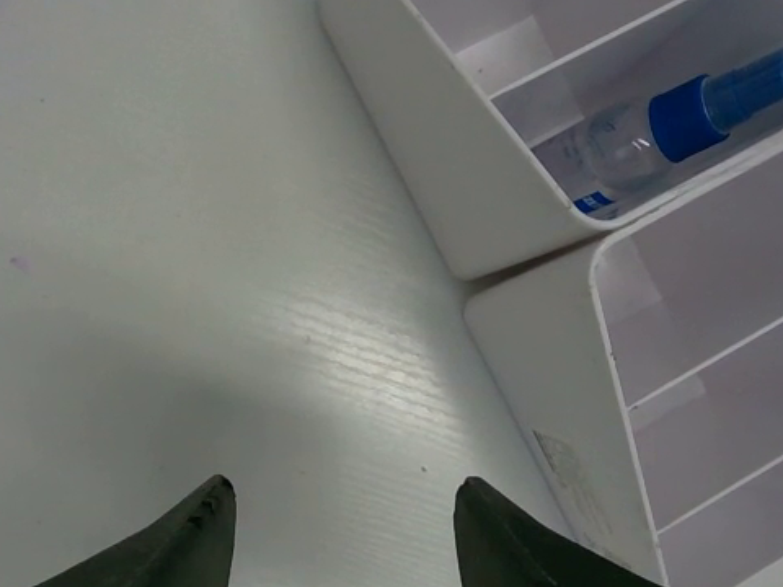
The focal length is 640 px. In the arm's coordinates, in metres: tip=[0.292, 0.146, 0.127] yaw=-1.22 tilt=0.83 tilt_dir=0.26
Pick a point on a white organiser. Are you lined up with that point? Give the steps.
White organiser: pixel (428, 145)
Spot straight below the gripper: (317, 438)
Error right in the picture ≈ 0.039 m
Error up in the picture ≈ 0.112 m
Picture right, in the arm's axes = (cos(yaw), sin(yaw)) = (cos(-1.22), sin(-1.22)) = (0.344, -0.939)
Picture up, in the arm's axes = (-sin(yaw), cos(yaw)) = (0.939, 0.344)
Move = error right × picture right + error up × picture up = 0.039 × (0.344, -0.939) + 0.112 × (0.939, 0.344) = (0.119, 0.002) m
Goal = tip + move = (0.292, 0.146) + (0.119, 0.002) = (0.411, 0.148) m
Distance to move = √(0.119² + 0.002²) = 0.119 m
Lined up (within 0.02 m)? 0.119 ≥ 0.02, so no
